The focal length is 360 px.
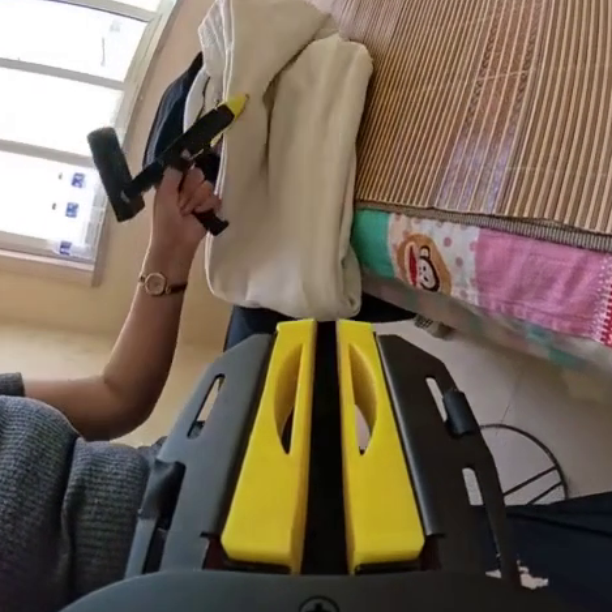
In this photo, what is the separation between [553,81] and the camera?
196mm

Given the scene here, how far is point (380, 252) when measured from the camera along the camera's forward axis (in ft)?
1.15

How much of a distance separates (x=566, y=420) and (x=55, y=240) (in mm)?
1905

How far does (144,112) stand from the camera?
1.35m

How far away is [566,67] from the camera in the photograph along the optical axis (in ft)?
0.62

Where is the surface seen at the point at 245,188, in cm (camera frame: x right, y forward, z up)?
(-7.4, 43.6, 14.5)

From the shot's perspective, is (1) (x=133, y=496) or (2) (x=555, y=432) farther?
(2) (x=555, y=432)

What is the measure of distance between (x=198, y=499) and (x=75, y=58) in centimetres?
195.6

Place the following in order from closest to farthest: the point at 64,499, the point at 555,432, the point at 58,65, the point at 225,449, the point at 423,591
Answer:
the point at 423,591 < the point at 225,449 < the point at 64,499 < the point at 555,432 < the point at 58,65

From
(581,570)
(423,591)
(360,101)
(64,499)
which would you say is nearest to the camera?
(423,591)

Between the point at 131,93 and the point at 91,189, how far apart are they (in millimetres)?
457

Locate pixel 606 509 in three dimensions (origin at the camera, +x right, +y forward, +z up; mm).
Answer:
(203, 169, -133)

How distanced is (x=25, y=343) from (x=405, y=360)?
1.64 metres

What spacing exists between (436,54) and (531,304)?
0.27m

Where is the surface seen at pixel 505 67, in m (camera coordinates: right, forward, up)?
(0.158, 0.233, 0.196)

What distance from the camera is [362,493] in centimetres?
6.4

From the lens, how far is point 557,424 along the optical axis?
0.62 metres

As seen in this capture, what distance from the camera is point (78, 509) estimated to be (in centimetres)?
21.6

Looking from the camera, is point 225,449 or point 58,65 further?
point 58,65

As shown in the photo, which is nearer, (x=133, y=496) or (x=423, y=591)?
(x=423, y=591)

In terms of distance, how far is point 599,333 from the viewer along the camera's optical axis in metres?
0.17

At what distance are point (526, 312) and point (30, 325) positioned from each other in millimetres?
1808

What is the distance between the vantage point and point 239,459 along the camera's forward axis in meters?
0.07
